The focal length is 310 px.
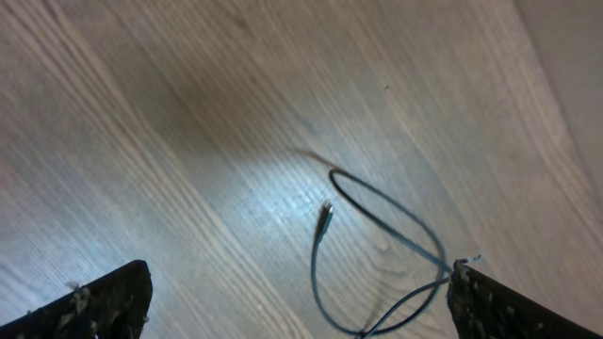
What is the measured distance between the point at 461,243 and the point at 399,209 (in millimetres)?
92

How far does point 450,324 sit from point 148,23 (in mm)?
451

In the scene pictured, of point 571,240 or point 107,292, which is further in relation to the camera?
point 571,240

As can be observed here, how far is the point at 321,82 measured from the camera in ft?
0.968

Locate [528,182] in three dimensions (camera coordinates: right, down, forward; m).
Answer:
(0.267, 0.014, 0.359)

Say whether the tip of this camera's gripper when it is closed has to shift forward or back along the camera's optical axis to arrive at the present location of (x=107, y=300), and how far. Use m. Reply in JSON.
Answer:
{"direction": "back", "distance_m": 0.020}

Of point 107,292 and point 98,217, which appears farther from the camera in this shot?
point 98,217

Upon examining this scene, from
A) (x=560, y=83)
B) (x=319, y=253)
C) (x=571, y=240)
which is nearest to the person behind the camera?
(x=319, y=253)

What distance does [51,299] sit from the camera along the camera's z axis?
0.890 feet

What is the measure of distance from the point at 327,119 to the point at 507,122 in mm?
211

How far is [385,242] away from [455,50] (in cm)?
21.6

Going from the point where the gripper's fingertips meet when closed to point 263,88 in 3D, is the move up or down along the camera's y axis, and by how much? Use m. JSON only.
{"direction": "up", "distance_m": 0.110}

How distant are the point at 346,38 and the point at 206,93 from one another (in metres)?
0.142

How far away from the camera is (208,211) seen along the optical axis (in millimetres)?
290

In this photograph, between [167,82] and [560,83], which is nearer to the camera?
[167,82]

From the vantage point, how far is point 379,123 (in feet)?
1.024

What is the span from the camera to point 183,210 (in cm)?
28.5

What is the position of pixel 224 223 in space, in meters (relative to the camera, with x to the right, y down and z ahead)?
(-0.075, 0.051, 0.294)

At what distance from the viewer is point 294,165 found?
30.0 centimetres

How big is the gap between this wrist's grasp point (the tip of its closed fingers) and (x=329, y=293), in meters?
0.253

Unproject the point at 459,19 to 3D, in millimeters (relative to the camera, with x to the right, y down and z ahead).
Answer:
(163, -157, 315)

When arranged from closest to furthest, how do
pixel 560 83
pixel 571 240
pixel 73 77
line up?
pixel 73 77, pixel 560 83, pixel 571 240

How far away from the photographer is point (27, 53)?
24.4cm

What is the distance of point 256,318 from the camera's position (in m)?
0.314

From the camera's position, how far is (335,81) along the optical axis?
0.298 metres

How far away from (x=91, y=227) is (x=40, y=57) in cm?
14.7

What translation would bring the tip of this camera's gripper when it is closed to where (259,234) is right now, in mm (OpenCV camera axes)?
(-42, 29, 207)
